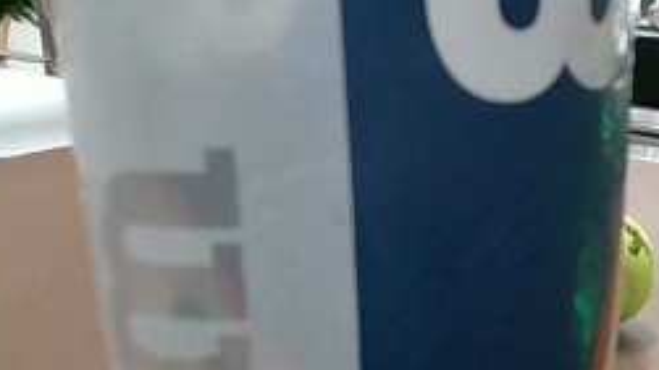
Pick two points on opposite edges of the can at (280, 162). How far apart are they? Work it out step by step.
True size ≈ 5.0 cm
Opposite edges: (77, 162), (626, 162)
Size in the image = 626 − 77 = 549 px
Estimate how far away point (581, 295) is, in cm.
9.5
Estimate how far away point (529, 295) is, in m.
0.090
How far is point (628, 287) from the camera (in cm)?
55.3
